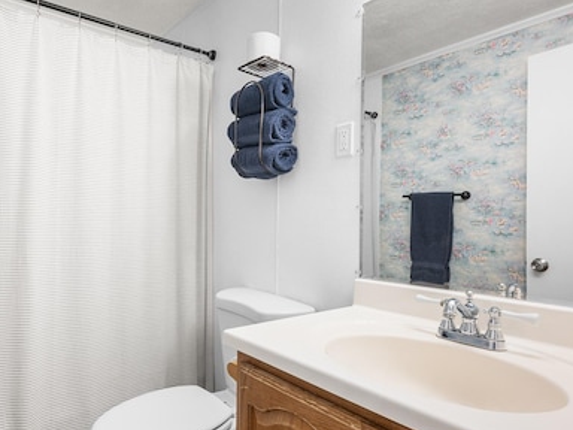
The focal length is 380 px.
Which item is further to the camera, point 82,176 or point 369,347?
point 82,176

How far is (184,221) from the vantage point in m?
1.83

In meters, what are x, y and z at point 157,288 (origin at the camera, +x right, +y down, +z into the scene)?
(-0.61, 0.35, 1.73)

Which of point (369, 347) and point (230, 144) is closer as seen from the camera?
point (369, 347)

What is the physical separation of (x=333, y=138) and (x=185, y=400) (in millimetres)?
1076

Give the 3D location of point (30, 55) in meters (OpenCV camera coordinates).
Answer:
(-1.01, -0.63, 1.39)

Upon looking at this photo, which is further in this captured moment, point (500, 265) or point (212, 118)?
point (212, 118)

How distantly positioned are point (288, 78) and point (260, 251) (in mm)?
722

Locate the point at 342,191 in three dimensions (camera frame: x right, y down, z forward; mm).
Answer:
(184, -81, 1396)

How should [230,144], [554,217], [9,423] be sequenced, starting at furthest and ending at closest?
1. [230,144]
2. [9,423]
3. [554,217]

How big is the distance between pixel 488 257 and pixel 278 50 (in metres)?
1.05

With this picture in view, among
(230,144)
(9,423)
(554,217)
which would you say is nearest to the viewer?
(554,217)

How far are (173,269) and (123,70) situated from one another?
942 mm

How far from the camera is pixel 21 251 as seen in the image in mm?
1346

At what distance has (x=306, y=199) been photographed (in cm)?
150

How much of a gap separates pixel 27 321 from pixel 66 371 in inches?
10.7

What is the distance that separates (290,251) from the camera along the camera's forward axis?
1.56 m

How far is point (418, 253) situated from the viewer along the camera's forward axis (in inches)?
47.5

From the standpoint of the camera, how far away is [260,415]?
850 mm

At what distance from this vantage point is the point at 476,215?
3.64 feet

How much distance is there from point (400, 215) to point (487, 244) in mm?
247

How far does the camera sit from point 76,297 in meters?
1.48

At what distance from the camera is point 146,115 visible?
5.62 feet
